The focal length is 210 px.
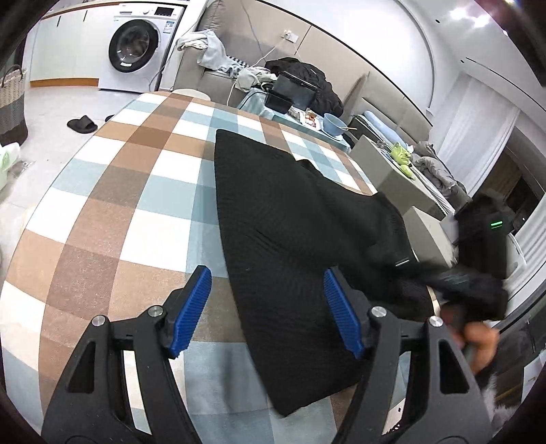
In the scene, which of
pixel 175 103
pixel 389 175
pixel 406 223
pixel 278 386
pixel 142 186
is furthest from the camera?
pixel 389 175

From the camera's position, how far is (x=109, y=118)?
3.263ft

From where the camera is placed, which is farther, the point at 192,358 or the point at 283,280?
the point at 283,280

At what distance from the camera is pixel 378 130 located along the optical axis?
216.4 cm

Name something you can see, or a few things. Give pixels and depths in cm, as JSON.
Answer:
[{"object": "checked table", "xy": [143, 191], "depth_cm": 21.7}, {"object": "black knit sweater", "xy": [290, 218], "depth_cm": 27.4}]

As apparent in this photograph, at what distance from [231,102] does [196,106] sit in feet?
3.676

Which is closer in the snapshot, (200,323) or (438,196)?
(200,323)

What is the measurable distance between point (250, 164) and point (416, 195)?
94.7 cm

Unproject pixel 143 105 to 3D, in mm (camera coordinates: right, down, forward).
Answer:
(-269, -243, 360)

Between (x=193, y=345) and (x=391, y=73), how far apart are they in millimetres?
3403

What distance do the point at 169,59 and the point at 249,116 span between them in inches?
53.90

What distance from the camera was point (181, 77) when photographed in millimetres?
1221

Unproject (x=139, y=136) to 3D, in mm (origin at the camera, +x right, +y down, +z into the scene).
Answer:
(-206, -129, 281)

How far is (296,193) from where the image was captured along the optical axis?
12.45 inches

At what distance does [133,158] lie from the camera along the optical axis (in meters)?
0.245

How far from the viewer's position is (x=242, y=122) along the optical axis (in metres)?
0.484

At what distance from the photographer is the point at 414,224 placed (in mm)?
490

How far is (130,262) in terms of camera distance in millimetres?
159
